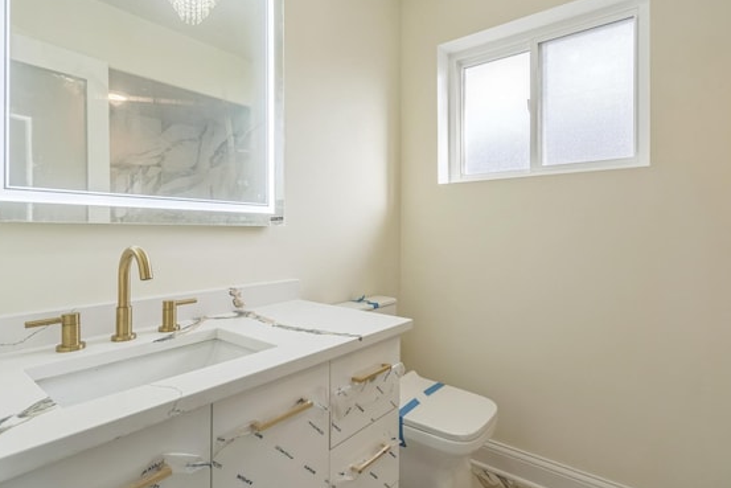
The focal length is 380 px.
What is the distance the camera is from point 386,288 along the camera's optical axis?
2036 mm

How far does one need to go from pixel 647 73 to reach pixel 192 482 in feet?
6.40

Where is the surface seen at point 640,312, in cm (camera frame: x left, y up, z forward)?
(-105, -26, 141)

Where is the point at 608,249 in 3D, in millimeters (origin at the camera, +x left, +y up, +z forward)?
(-965, -20, 1462)

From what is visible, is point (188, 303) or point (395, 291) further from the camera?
point (395, 291)

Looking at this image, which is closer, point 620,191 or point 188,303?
point 188,303

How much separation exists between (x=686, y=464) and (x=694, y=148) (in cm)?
113

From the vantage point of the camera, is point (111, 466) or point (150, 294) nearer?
point (111, 466)

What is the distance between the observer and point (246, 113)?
4.56ft

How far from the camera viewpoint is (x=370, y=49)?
189 cm

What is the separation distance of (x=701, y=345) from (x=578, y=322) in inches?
15.4

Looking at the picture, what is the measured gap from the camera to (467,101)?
203cm

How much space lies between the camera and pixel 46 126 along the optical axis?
971 mm

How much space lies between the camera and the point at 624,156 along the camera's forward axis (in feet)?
5.04

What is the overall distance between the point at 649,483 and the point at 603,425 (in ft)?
0.75

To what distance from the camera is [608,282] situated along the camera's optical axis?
1469 millimetres

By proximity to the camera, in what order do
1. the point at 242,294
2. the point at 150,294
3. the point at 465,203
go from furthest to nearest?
the point at 465,203, the point at 242,294, the point at 150,294

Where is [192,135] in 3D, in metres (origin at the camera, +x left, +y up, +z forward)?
(0.56, 0.35, 1.25)

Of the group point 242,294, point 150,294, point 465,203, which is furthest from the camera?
point 465,203

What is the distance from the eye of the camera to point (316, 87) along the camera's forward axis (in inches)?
64.3

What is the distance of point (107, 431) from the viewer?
595mm

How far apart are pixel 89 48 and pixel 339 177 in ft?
3.17

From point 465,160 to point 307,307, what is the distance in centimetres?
120
